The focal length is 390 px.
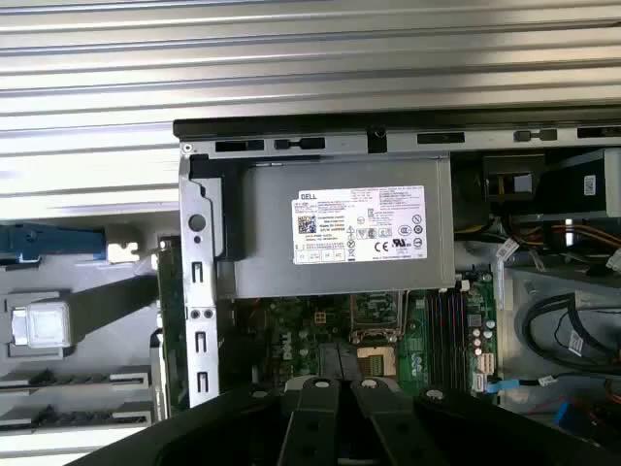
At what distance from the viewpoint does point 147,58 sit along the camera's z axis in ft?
1.233

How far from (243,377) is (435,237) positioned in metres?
0.143

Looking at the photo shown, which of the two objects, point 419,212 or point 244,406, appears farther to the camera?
point 419,212

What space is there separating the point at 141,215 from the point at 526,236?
0.362 meters

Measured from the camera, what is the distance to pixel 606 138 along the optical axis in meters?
0.215

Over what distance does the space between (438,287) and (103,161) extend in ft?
1.100

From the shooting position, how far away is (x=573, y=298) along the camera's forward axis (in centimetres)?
36.1

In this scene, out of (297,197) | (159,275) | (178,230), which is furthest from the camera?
(178,230)

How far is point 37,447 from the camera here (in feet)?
1.245

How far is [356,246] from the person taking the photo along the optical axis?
224 mm

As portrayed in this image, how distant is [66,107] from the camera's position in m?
0.376

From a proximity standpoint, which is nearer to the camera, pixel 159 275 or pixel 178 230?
pixel 159 275

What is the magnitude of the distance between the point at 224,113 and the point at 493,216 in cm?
27.3

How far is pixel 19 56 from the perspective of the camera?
37.5 cm

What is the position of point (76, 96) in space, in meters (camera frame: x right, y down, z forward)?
(-0.233, -0.140, 0.376)

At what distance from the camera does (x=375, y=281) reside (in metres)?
0.224

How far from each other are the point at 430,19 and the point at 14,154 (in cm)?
43.4

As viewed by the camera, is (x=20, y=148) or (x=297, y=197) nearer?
(x=297, y=197)

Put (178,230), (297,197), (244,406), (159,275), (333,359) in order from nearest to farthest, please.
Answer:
(244,406)
(333,359)
(297,197)
(159,275)
(178,230)

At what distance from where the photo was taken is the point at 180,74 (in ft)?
1.235

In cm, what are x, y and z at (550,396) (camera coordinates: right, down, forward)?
(24.3, 16.1, 38.5)

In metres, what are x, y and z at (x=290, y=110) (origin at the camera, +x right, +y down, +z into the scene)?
(-0.020, -0.125, 0.377)

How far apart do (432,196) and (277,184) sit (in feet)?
0.298
